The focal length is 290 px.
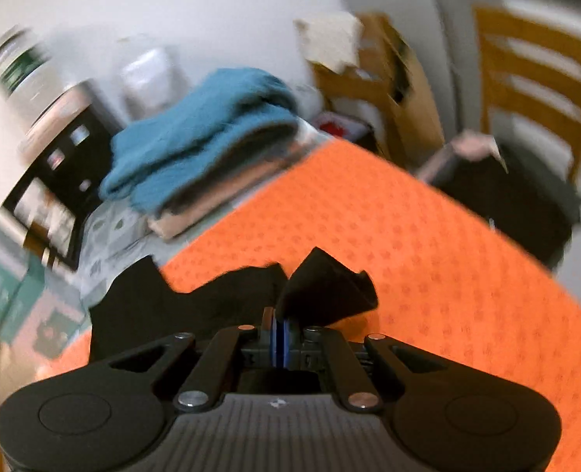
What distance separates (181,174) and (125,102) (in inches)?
26.25

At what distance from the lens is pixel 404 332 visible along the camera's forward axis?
0.23m

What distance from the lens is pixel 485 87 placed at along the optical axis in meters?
0.65

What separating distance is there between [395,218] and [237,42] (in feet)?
3.14

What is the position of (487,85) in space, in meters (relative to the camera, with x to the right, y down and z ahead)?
(0.601, -0.461, 0.640)

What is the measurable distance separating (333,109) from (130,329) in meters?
1.06

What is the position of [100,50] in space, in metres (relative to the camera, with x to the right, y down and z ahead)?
(-0.601, -0.608, 0.634)

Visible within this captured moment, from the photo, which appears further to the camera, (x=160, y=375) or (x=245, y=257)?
(x=245, y=257)

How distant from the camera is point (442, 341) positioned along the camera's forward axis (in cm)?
20.5

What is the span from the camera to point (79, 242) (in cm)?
65.9

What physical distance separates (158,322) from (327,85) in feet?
3.40

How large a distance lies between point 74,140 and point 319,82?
91.2 cm

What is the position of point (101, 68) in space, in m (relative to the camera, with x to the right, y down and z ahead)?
(-0.604, -0.554, 0.670)

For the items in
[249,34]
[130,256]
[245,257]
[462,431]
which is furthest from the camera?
[249,34]

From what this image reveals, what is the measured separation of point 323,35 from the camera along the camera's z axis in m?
0.86

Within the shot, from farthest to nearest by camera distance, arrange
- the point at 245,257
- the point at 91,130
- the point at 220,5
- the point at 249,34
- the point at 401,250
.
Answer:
the point at 249,34 → the point at 220,5 → the point at 91,130 → the point at 245,257 → the point at 401,250

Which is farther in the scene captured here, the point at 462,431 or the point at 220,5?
the point at 220,5

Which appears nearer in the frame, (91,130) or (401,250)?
(401,250)

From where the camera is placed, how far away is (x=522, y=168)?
46.8 cm

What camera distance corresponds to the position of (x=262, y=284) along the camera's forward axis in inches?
10.94

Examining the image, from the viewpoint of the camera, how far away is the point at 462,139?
2.274 ft

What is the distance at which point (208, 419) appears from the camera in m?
0.05

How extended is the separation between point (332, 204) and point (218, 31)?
89.0 centimetres
